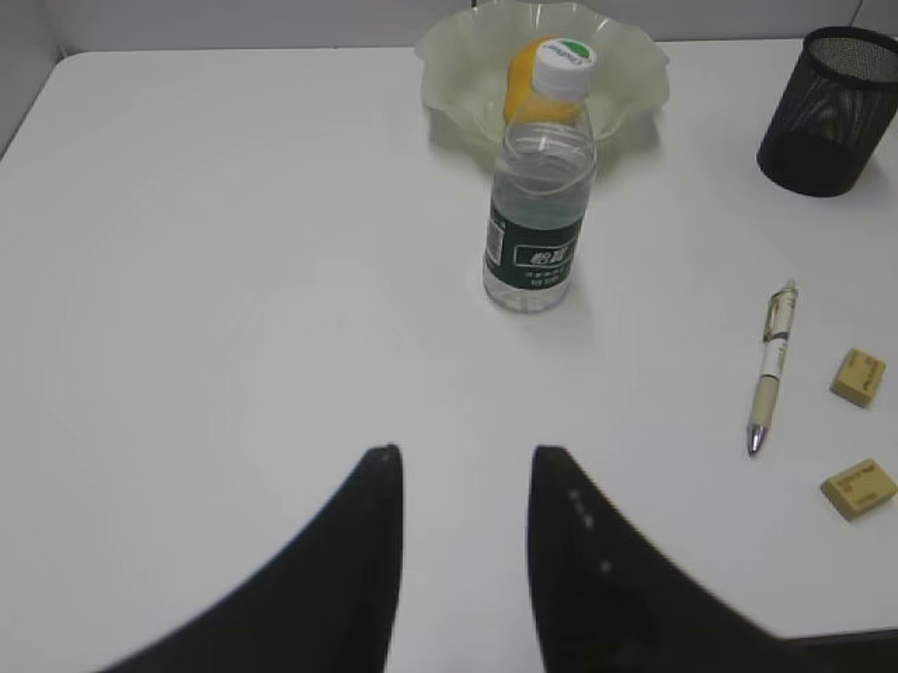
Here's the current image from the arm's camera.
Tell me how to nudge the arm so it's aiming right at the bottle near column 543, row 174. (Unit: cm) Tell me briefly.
Translate 4.6 centimetres to the right and 1.1 centimetres up.
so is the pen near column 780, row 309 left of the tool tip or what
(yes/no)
No
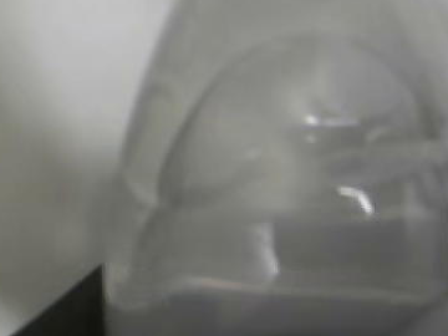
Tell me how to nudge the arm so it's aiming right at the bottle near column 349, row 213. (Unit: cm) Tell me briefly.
Translate 1.1 centimetres to the right and 1.6 centimetres up.
